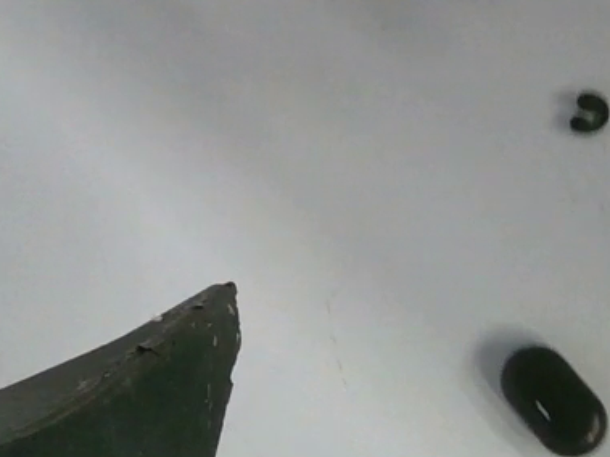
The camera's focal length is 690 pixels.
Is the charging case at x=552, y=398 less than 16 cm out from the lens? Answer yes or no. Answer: no
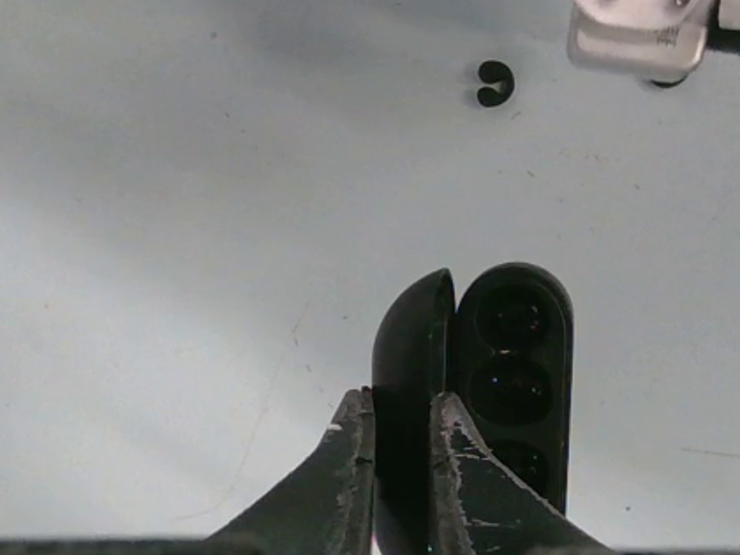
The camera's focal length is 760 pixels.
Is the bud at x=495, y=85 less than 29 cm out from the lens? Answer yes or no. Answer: no
